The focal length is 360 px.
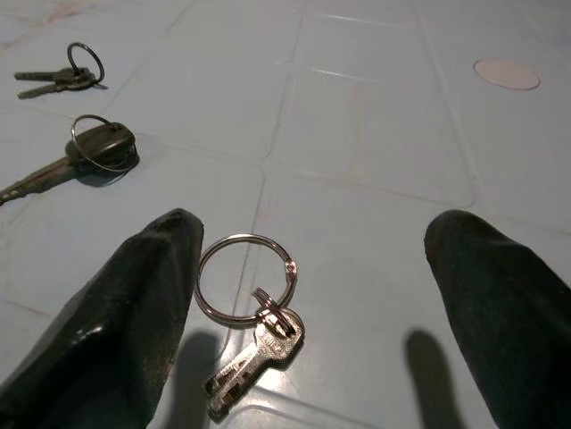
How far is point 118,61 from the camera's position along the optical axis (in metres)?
0.267

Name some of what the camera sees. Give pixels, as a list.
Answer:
- wide steel ring (252, 318)

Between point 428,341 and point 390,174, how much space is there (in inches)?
3.67

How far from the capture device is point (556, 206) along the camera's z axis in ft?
0.623

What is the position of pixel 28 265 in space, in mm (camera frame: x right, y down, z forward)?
(-105, 23, 148)

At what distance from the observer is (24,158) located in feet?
0.628

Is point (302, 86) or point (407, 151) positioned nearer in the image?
point (407, 151)

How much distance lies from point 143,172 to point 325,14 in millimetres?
264

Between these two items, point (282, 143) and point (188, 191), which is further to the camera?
point (282, 143)

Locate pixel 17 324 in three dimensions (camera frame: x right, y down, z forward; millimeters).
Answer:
(-97, 42, 132)

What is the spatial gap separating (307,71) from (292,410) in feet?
0.756

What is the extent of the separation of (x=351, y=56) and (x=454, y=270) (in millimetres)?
249

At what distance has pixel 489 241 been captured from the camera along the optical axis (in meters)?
0.079

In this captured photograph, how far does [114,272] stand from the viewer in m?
0.067

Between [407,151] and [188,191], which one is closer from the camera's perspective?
[188,191]

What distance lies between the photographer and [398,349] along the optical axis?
13.3 cm

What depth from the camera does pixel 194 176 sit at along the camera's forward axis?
189 mm

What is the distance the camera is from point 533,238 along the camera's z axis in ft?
0.571
